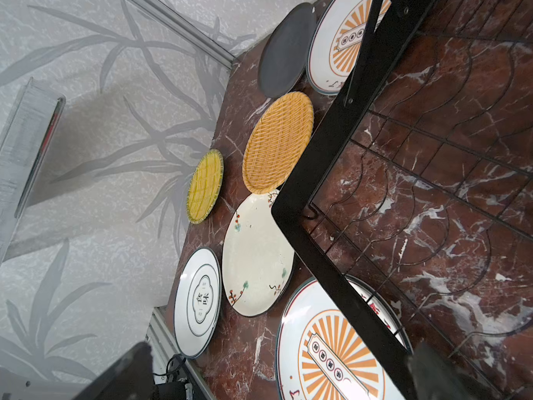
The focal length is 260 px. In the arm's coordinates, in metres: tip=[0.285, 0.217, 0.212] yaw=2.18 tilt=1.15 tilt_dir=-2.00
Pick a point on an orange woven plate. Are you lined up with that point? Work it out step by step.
Orange woven plate: pixel (279, 138)
Spot straight below the gripper: (459, 342)
Offset right in the image ~ -0.198 m
Offset up in the image ~ 0.308 m
Image right, in the arm's axes = (cos(yaw), sin(yaw)) = (cos(2.18), sin(2.18)) = (-0.572, 0.820)
Image up, in the arm's axes = (-sin(yaw), cos(yaw)) = (-0.820, -0.572)
Move = offset right * image right + offset up * image up = -0.198 * (-0.572, 0.820) + 0.308 * (-0.820, -0.572) = (-0.139, -0.339) m
Goal = tip + move = (0.285, 0.217) + (-0.139, -0.339) = (0.146, -0.122) m
Distance to move = sqrt((-0.139)**2 + (-0.339)**2) = 0.366 m
Lined up (within 0.02 m)? 0.366 >= 0.02, so no
